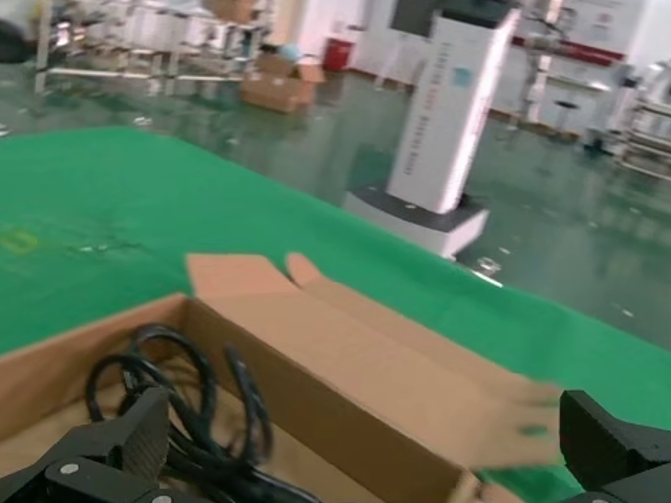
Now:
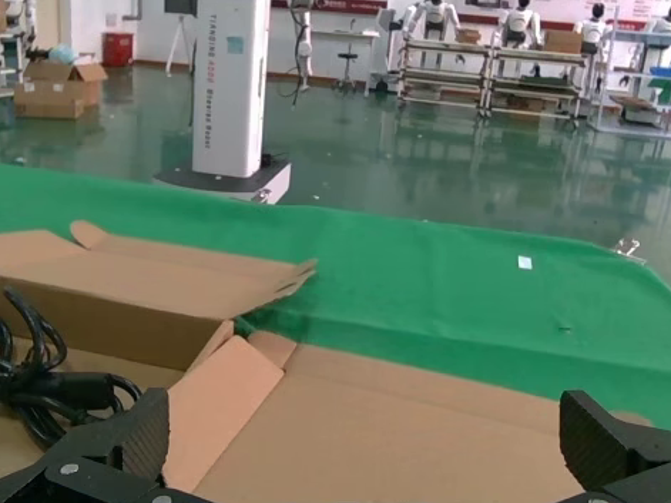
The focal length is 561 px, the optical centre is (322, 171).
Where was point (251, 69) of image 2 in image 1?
[472, 104]
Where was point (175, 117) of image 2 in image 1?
[374, 131]
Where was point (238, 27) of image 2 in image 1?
[469, 60]
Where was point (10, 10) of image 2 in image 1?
[257, 5]
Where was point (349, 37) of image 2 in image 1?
[573, 86]
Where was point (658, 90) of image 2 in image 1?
out of view
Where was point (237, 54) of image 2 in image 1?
[461, 87]
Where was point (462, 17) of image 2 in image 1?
out of view
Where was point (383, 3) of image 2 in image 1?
[621, 56]
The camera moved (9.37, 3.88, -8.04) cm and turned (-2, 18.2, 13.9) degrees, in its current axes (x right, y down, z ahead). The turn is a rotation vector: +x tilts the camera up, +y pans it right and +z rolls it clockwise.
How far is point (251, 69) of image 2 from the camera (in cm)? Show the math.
In image 1: (472, 104)
Lens distortion: small
Without the rotation = (472, 104) rotated by (2, -18.2, -13.9) degrees = (270, 74)
Shift in x = 270 - 251 = 19 px
Pixels from centre = 270 - 322 = -52 px
Depth = (focal length * move right - pixels from centre * move ahead) / shift = (561 * 9.37 - (-52) * (-8.04)) / 19 = (5256.57 - 418.08) / 19 = 4838.49 / 19 = 254.7 cm
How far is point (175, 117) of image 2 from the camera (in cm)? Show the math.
In image 1: (374, 131)
Lens distortion: small
Without the rotation = (374, 131) rotated by (2, -18.2, -13.9) degrees = (181, 121)
Shift in x = 181 - 175 = 6 px, too small to triangulate
Depth ≈ 508.1 cm
